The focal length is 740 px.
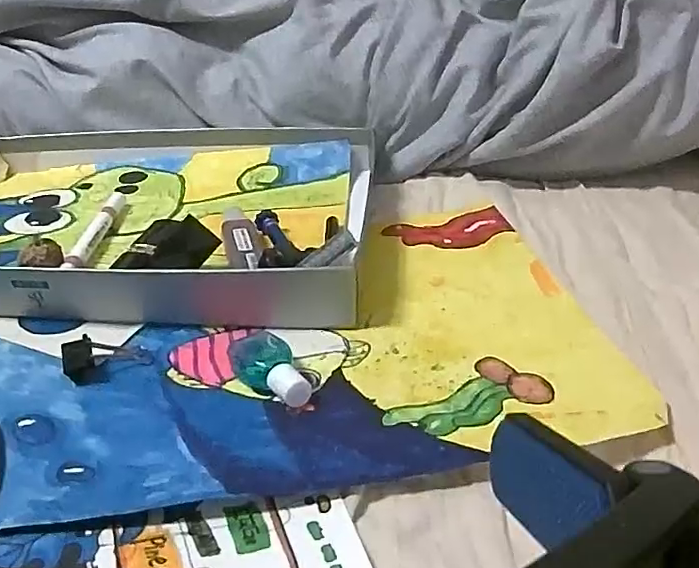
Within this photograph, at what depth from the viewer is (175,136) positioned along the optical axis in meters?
0.608

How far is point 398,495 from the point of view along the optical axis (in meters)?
0.279

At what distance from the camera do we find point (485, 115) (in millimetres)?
564

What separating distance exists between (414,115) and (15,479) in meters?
0.411

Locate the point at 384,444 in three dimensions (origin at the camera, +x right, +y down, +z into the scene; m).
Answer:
(0.015, 0.066, 0.301)

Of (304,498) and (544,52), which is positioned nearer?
(304,498)

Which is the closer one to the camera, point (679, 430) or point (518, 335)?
point (679, 430)

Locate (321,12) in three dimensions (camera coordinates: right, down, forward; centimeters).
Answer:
(-2.0, -22.9, 60.3)

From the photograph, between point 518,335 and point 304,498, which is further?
point 518,335

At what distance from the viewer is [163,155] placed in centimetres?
61.3

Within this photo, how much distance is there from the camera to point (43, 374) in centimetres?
35.9

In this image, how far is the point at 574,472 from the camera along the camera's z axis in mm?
105

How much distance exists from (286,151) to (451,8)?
0.619 ft

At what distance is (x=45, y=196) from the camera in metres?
0.571

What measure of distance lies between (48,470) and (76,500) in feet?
0.089

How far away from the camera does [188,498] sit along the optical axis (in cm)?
27.2

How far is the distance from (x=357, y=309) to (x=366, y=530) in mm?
167

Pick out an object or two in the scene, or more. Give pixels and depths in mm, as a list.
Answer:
- silver tin tray [198, 302]: 389 mm
- white cap [291, 390]: 324 mm
- black binder clip [83, 359]: 353 mm
- white marker [98, 234]: 478 mm
